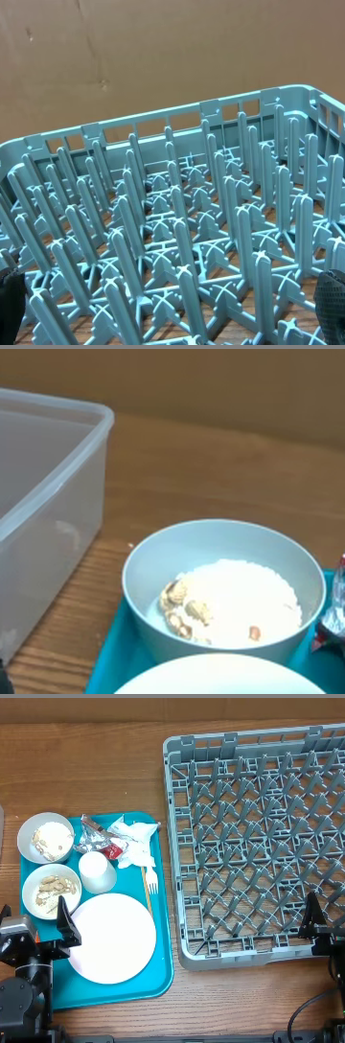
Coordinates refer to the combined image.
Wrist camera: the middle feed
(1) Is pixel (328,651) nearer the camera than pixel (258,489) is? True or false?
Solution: true
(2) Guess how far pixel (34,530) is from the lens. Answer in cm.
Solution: 28.4 cm
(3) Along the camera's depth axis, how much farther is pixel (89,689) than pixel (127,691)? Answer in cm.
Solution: 4.3 cm
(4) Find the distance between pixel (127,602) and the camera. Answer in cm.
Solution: 31.4 cm
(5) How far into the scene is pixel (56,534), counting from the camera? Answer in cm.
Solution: 32.0 cm
